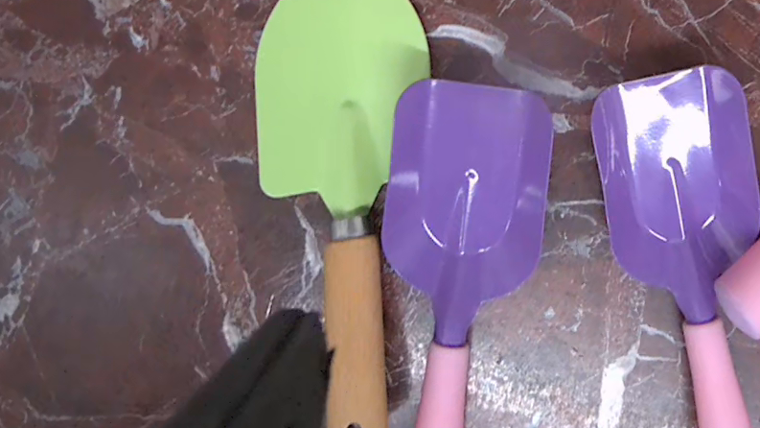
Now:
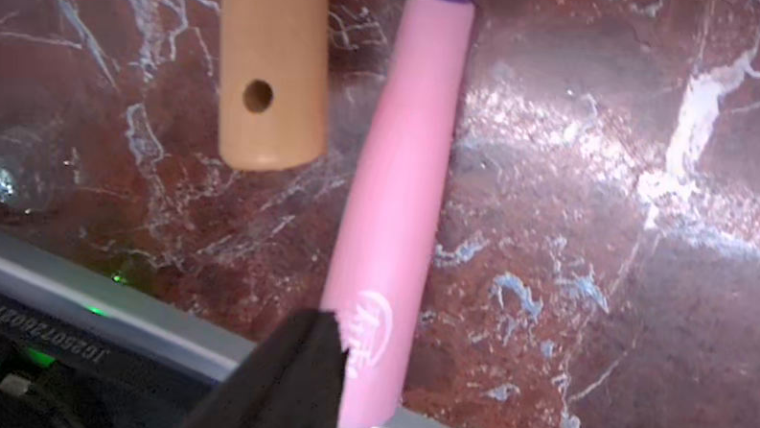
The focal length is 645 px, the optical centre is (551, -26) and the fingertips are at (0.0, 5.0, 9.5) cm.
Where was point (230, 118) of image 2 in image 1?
out of view
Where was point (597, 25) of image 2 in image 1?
[543, 343]
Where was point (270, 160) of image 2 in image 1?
out of view
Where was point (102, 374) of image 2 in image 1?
out of view
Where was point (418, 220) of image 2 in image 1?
out of view
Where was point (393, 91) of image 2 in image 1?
[424, 413]
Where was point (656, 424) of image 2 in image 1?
out of view
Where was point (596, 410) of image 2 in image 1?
out of view
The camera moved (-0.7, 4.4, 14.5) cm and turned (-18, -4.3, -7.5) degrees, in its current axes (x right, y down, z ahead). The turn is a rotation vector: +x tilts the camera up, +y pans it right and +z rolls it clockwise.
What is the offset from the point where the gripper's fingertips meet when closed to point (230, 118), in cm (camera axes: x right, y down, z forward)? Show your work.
Same point in image 1: out of view, so can't triangulate
Depth by eye: about 14.0 cm
Right of the camera: about -7.0 cm
Down from the camera: about 2.9 cm
From the fingertips = (right, down, depth) - fingertips = (-7.0, 2.9, 14.0) - (0.0, 5.0, 9.5) = (-7.0, -2.1, 4.5) cm
Would the fingertips close on that exact spot? no
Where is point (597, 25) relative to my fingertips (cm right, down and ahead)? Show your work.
Same point in image 1: (543, 343)
Lens distortion: small, but non-square pixels can throw off triangulation
Depth by eye: about 17.1 cm
Right of the camera = (x - centre x) * depth / focal length = (597 - 551) * 17.1 / 645 = 1.2 cm
Down from the camera = (y - centre y) * depth / focal length = (25 - (-26)) * 17.1 / 645 = 1.4 cm
From the fingertips = (right, down, depth) - fingertips = (1.2, 1.4, 17.1) - (0.0, 5.0, 9.5) = (1.2, -3.6, 7.6) cm
Would the fingertips close on that exact spot? no
